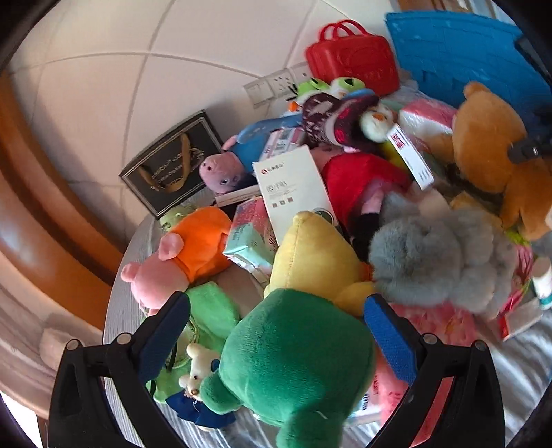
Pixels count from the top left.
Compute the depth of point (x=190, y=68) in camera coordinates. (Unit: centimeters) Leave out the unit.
43.1
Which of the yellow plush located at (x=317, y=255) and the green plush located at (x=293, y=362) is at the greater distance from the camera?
yellow plush
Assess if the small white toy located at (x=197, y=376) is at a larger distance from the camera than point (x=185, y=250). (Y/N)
N
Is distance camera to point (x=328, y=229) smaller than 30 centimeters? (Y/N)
Y
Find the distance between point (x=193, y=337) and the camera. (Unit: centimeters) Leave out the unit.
24.0
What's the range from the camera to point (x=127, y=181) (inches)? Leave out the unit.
17.6
